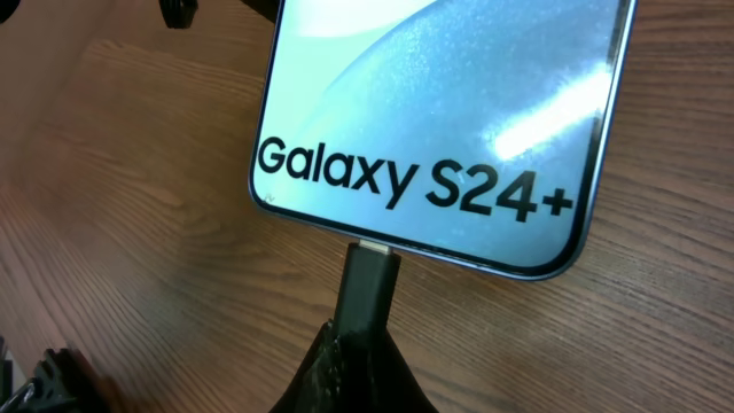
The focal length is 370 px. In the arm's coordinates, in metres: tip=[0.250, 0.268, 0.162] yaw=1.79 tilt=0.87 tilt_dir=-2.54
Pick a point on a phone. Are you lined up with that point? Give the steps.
Phone: pixel (439, 98)
Going straight down, the gripper lands at: (469, 345)
Error right in the picture ≈ 0.029 m, ignoring height (the point only appears left of the landing spot because of the viewpoint)
Error up in the picture ≈ 0.045 m
Picture right, in the arm's axes = (cos(yaw), sin(yaw)) = (cos(1.79), sin(1.79)) = (-0.217, 0.976)
Picture up, in the arm's axes = (-sin(yaw), cos(yaw)) = (-0.976, -0.217)
Move = error right × picture right + error up × picture up = 0.029 × (-0.217, 0.976) + 0.045 × (-0.976, -0.217) = (-0.050, 0.019) m
Target = tip + move = (0.250, 0.268) + (-0.050, 0.019) = (0.200, 0.287) m
Length of the move = √((-0.050)² + 0.019²) = 0.053 m
Lined up (within 0.02 m)? 0.053 ≥ 0.02, so no
